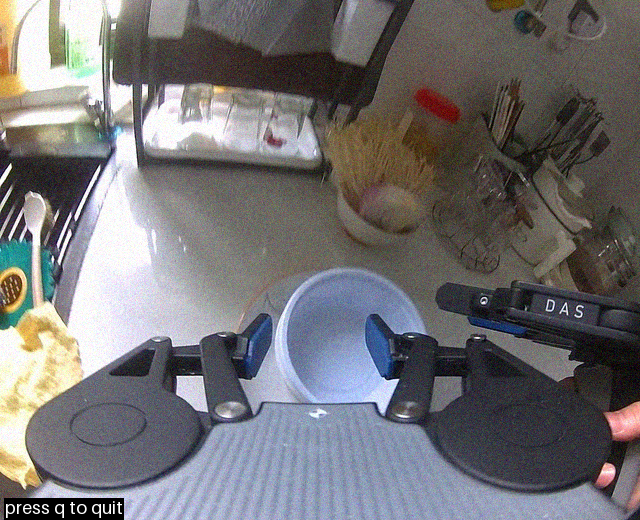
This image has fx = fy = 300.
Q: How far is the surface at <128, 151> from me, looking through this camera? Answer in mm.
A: Around 363 mm.
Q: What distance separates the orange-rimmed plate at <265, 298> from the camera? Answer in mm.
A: Around 256 mm.
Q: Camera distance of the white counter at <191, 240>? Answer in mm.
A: Around 320 mm.
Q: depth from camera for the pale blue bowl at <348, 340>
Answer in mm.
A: Around 254 mm.
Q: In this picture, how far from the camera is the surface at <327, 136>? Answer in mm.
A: Around 352 mm.
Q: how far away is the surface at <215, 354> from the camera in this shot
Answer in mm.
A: Around 86 mm.
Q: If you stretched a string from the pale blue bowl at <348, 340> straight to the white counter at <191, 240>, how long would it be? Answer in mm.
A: Around 204 mm.
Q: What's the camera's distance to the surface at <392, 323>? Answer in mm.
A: Around 242 mm.
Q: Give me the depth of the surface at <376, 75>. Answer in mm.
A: Around 323 mm.
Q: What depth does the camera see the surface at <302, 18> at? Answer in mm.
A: Around 260 mm.
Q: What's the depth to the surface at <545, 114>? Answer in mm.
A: Around 526 mm.
